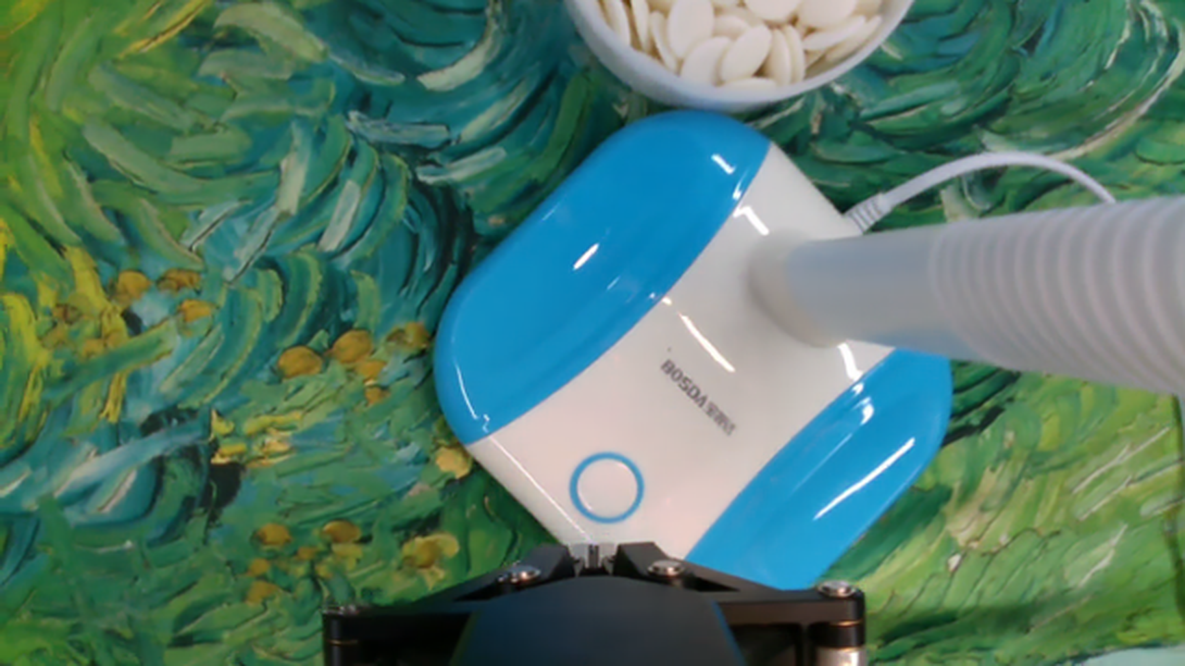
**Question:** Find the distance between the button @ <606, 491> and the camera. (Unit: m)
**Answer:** 0.30

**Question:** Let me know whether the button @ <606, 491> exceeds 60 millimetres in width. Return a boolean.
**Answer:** false

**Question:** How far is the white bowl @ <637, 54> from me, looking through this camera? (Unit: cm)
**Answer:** 27

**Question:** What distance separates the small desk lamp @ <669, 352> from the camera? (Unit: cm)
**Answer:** 30

